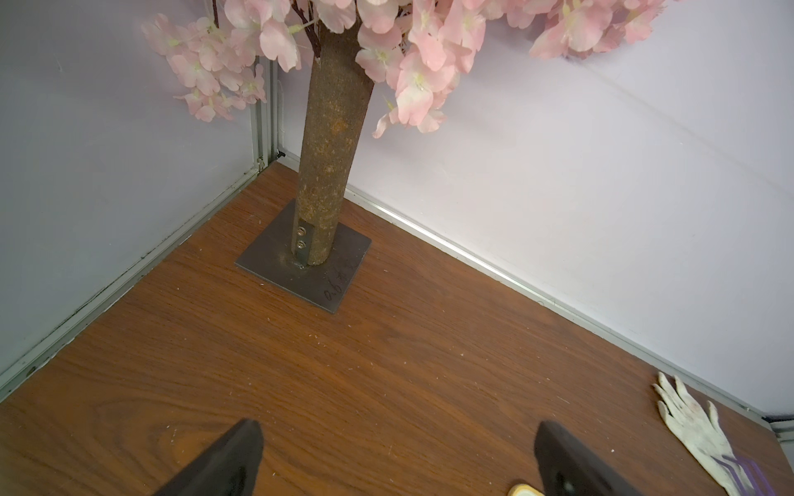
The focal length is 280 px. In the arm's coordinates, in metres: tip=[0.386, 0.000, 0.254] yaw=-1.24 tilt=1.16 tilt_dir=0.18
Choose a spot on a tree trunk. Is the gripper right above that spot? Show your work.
Tree trunk: at (340, 87)
Where the gripper would land: (317, 472)
Error right in the image ≈ -0.048 m (measured parallel to the ground, though from here the point appears right of the landing spot)
Error up in the image ≈ 0.217 m
Image right, in the arm's axes = (cos(yaw), sin(yaw)) = (cos(-1.24), sin(-1.24)) = (0.325, -0.946)
Image up, in the arm's axes = (-sin(yaw), cos(yaw)) = (0.946, 0.325)
Move = error right * image right + error up * image up = -0.048 * (0.325, -0.946) + 0.217 * (0.946, 0.325) = (0.190, 0.116) m
Goal = tip + move = (0.386, 0.000) + (0.190, 0.116) = (0.576, 0.116) m
Length of the move = sqrt(0.190^2 + 0.116^2) = 0.223 m
Lined up (within 0.02 m)? 0.223 >= 0.02, so no
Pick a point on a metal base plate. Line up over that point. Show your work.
Metal base plate: at (318, 283)
Where the gripper would land: (317, 472)
Error right in the image ≈ -0.034 m
Error up in the image ≈ 0.201 m
Image right, in the arm's axes = (cos(yaw), sin(yaw)) = (cos(-1.24), sin(-1.24)) = (0.325, -0.946)
Image up, in the arm's axes = (-sin(yaw), cos(yaw)) = (0.946, 0.325)
Move = error right * image right + error up * image up = -0.034 * (0.325, -0.946) + 0.201 * (0.946, 0.325) = (0.179, 0.097) m
Goal = tip + move = (0.386, 0.000) + (0.179, 0.097) = (0.565, 0.097) m
Length of the move = sqrt(0.179^2 + 0.097^2) = 0.204 m
Lined up to begin with (within 0.02 m)? 0.204 >= 0.02, so no
